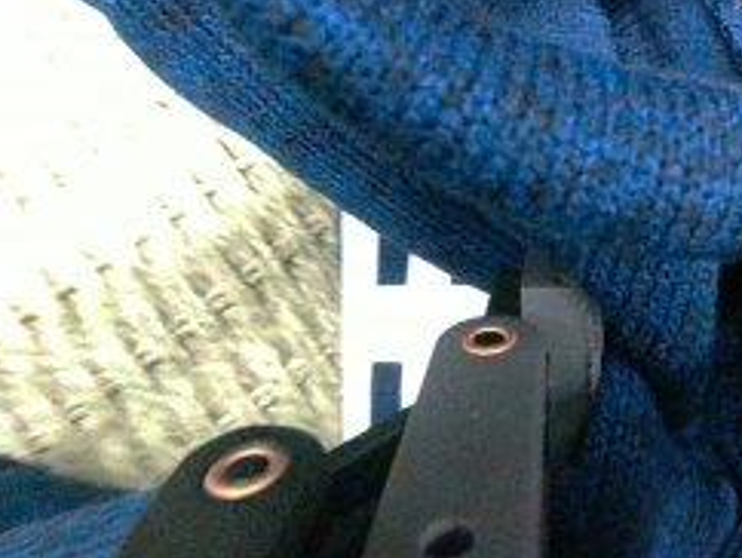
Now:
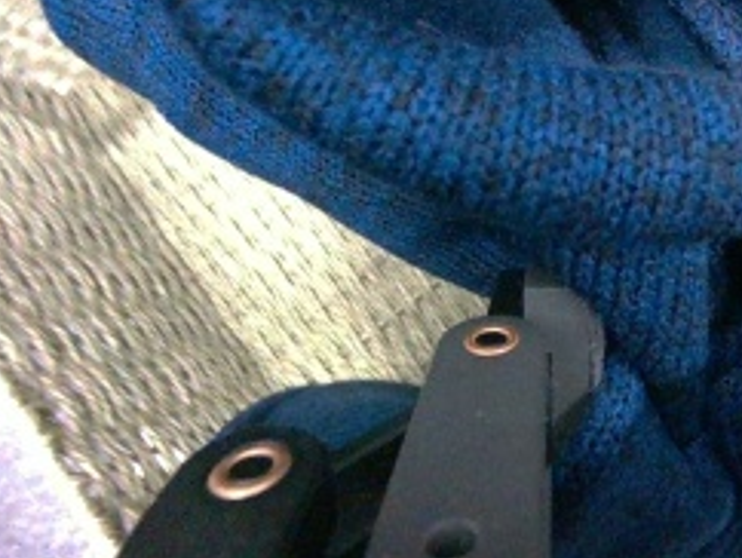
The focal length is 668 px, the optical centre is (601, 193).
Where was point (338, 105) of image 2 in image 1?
moved
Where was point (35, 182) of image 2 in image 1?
out of view
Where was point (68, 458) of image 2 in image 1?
out of view
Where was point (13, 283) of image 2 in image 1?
out of view
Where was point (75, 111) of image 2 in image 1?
out of view
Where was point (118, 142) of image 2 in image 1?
out of view
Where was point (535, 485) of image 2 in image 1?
on the gripper
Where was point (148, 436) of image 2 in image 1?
out of view
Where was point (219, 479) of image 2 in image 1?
on the gripper
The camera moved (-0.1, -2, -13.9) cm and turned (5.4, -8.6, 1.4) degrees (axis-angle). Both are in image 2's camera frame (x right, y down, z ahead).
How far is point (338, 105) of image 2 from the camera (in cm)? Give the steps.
In image 1: it moved, so can't triangulate
Depth by eye ~ 6.7 cm
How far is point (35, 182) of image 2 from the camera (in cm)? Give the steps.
In image 1: out of view, so can't triangulate
Depth by eye ~ 27.4 cm
